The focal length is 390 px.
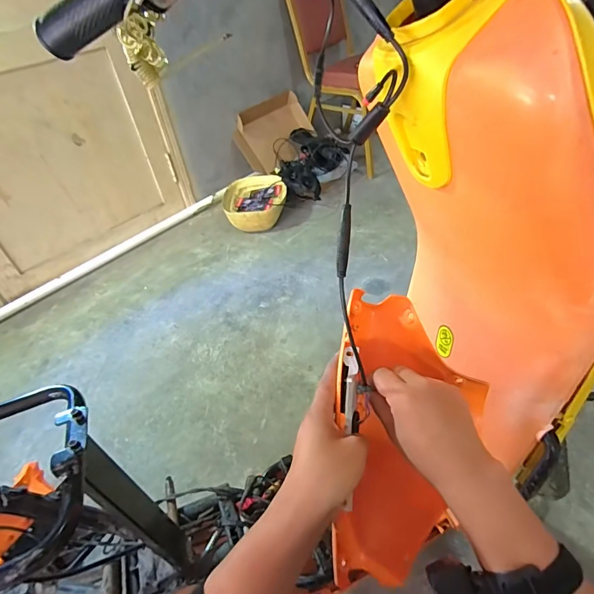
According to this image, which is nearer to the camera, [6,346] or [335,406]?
[335,406]

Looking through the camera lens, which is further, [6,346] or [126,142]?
[126,142]

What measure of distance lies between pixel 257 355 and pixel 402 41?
3.248ft

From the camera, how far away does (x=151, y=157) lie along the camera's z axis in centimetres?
164.3

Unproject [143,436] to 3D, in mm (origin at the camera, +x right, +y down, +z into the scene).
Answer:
(-409, 373, 1054)

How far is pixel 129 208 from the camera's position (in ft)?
5.446

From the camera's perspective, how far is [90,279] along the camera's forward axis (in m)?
1.538

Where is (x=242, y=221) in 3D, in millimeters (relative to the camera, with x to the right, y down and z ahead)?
(-227, -316, 1662)

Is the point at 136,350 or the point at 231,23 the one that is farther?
the point at 231,23

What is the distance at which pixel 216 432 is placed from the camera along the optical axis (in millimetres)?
1027

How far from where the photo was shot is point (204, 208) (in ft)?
6.086

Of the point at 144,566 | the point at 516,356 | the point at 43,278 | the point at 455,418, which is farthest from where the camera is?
the point at 43,278

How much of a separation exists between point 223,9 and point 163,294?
119.5cm

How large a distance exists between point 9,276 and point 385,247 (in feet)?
4.507

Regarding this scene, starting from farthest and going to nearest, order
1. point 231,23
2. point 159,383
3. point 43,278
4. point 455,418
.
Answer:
point 231,23
point 43,278
point 159,383
point 455,418

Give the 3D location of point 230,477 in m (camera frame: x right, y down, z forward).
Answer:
(-0.159, 0.432, 0.935)

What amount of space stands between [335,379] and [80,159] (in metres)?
1.470

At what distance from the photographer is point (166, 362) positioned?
122.2 centimetres

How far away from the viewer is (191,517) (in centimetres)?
67.3

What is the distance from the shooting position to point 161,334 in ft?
4.297

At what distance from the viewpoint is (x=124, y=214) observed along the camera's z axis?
5.440 feet

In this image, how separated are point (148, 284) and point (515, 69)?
4.669 ft

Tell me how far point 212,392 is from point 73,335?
58.7cm
